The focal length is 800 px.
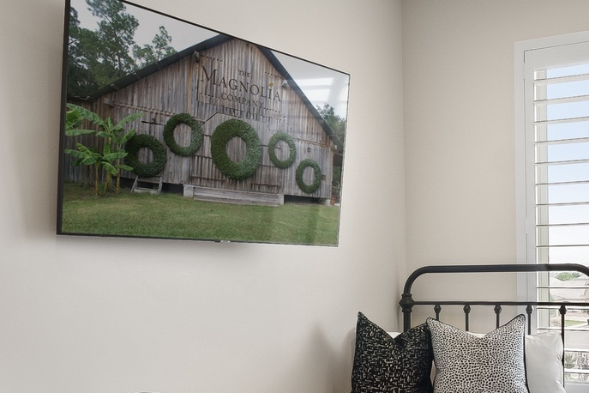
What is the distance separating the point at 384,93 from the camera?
383cm

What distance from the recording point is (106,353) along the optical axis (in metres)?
2.31

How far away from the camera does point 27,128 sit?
2.19m

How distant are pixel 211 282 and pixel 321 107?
0.78 metres

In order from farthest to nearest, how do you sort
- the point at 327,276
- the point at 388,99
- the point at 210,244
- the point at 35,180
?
the point at 388,99 > the point at 327,276 > the point at 210,244 > the point at 35,180

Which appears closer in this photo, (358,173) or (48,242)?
(48,242)

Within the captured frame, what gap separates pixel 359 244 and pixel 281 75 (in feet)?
3.24

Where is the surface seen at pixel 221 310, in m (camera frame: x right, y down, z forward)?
(-0.24, 0.39, 2.71)

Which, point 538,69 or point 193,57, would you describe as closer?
point 193,57

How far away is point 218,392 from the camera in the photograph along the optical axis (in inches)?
105

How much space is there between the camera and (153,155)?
2.35 meters

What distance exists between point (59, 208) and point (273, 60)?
96cm

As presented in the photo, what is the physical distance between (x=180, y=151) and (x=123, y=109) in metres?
0.24

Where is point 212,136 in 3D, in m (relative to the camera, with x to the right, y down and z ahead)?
(-0.25, -0.18, 2.54)

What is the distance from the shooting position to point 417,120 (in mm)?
3927

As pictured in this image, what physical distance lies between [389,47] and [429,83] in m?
0.26

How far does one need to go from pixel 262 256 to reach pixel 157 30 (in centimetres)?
93

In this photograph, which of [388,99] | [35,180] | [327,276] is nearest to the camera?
[35,180]

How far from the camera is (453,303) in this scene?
3.68 metres

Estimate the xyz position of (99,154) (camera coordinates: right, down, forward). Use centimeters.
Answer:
(-51, -11, 222)

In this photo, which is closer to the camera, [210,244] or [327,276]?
[210,244]

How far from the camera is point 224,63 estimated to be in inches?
101

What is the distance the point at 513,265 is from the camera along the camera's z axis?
3488mm
